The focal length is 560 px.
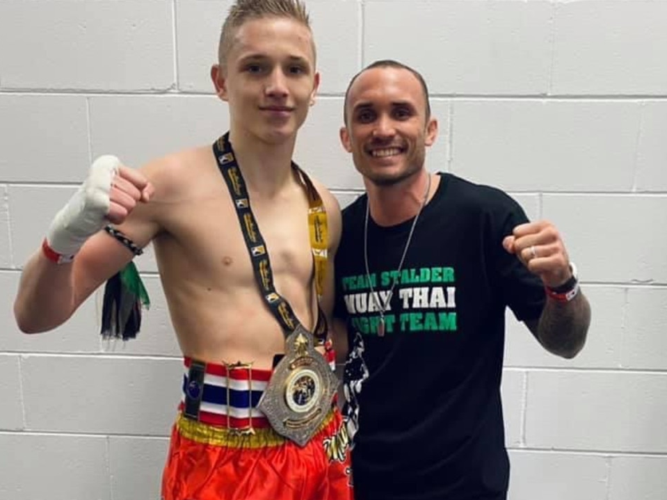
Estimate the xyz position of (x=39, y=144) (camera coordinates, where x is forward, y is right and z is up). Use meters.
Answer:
(1.26, -0.65, 0.23)

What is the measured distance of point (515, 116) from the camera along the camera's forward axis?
3.89 feet

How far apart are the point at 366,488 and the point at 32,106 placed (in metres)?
1.07

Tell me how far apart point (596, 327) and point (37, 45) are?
1.38 meters

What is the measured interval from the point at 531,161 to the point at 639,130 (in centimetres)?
23

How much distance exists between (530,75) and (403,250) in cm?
50

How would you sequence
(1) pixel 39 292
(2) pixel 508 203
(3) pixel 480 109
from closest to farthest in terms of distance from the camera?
(1) pixel 39 292 → (2) pixel 508 203 → (3) pixel 480 109

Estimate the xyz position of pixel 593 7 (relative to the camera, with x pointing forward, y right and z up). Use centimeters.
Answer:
(114, 54, 50)

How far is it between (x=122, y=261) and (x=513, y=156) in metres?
0.82

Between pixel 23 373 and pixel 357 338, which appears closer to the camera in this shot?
pixel 357 338

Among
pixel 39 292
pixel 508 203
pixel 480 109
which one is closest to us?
pixel 39 292

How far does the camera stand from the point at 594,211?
3.94ft

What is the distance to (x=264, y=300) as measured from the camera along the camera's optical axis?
2.99 ft

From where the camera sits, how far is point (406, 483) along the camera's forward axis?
3.27 feet

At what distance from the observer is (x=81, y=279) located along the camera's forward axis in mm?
857

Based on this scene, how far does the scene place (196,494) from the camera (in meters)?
0.88

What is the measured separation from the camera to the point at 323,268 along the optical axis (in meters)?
1.00

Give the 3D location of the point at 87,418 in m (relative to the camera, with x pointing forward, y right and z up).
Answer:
(1.37, -0.59, -0.41)

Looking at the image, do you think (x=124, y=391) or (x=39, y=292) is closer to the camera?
(x=39, y=292)

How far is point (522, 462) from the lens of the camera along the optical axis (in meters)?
1.31

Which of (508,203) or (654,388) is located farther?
(654,388)

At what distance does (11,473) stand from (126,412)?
346 millimetres

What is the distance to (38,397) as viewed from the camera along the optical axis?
1.37 meters
